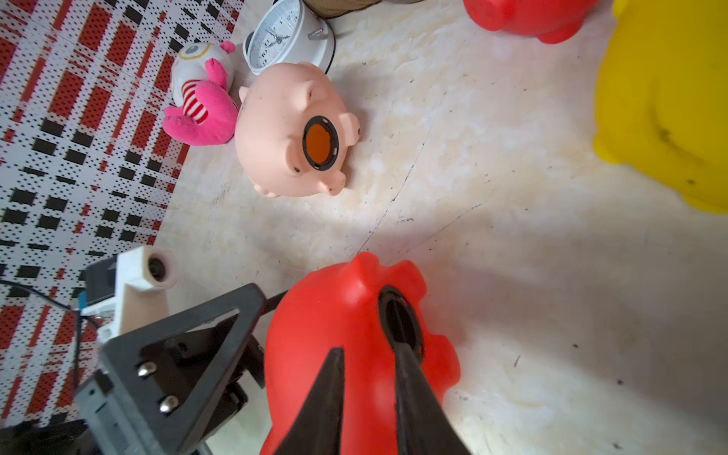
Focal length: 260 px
Could you tell me how far apart the yellow piggy bank at 661,103 and the pale pink piggy bank at 297,130 really are?
About 8.1 in.
Do you know how wide the pale pink piggy bank at 297,130 is?
About 4.4 in.
